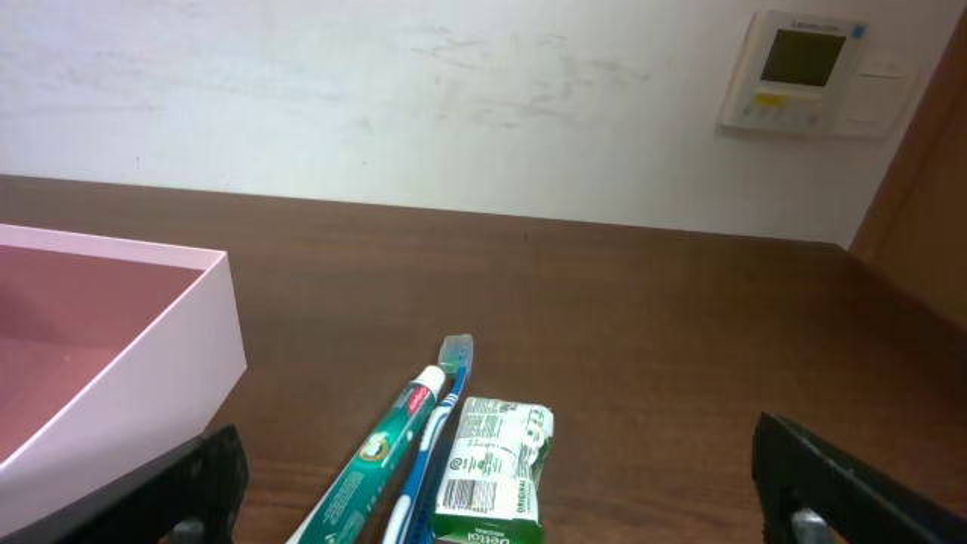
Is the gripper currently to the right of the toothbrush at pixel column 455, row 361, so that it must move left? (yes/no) yes
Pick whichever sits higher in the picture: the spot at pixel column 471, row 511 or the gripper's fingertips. the gripper's fingertips
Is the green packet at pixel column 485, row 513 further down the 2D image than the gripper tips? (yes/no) yes
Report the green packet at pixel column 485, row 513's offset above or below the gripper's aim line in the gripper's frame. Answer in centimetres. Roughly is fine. 13 cm down
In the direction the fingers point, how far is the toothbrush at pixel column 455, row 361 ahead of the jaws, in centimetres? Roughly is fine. 22 cm
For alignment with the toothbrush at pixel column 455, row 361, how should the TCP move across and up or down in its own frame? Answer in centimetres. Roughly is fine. 2 cm left, 14 cm down
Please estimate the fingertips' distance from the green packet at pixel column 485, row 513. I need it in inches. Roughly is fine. 6 in
